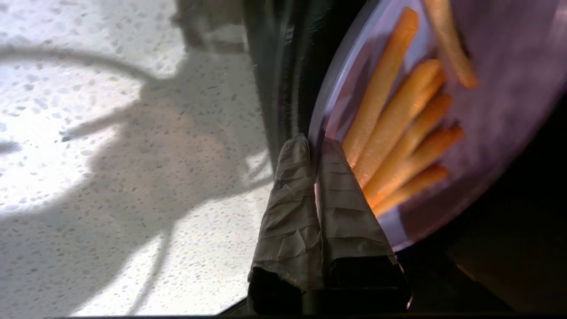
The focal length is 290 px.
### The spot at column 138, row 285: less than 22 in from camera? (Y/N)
Y

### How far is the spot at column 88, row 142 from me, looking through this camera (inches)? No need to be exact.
around 6 in

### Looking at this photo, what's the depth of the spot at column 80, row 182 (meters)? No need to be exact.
around 0.16 m

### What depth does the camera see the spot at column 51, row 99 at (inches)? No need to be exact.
around 5 in

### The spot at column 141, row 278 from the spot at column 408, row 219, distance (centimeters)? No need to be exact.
around 22 cm

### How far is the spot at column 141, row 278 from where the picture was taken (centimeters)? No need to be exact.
around 22 cm

